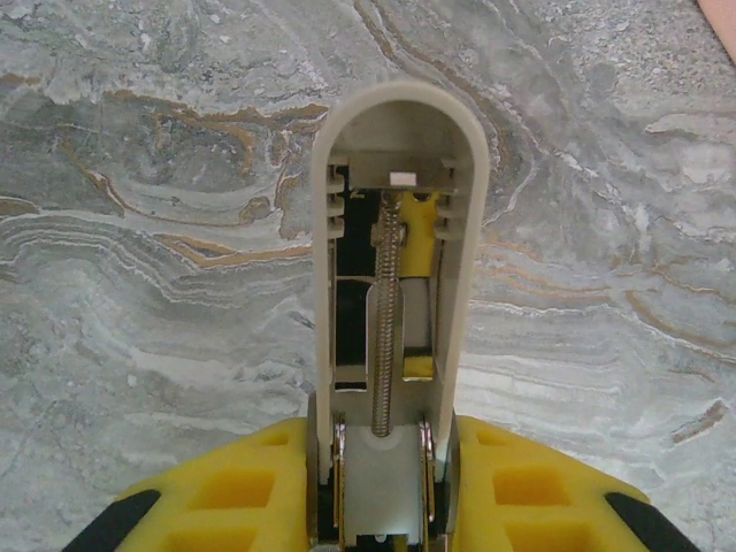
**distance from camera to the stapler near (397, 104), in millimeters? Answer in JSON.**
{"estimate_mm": 59}

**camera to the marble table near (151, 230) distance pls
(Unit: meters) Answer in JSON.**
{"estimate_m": 0.124}

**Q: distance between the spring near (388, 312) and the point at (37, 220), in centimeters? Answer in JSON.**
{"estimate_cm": 10.5}

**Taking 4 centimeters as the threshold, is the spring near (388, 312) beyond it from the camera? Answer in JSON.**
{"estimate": true}

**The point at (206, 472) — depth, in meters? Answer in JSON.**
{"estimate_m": 0.069}

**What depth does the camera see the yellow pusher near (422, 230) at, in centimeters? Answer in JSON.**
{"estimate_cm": 7.1}

